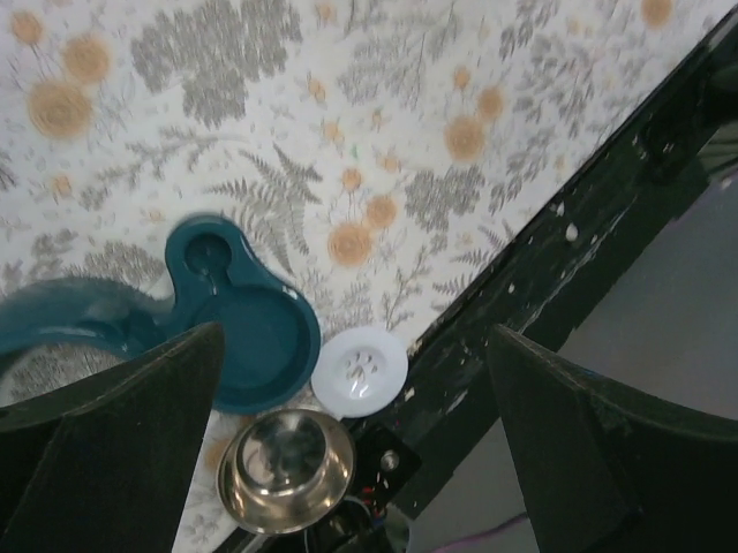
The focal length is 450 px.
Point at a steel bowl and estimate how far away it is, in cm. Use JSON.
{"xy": [285, 471], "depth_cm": 41.2}
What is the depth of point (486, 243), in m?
0.442
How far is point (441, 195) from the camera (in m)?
0.420
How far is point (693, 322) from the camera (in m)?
0.552
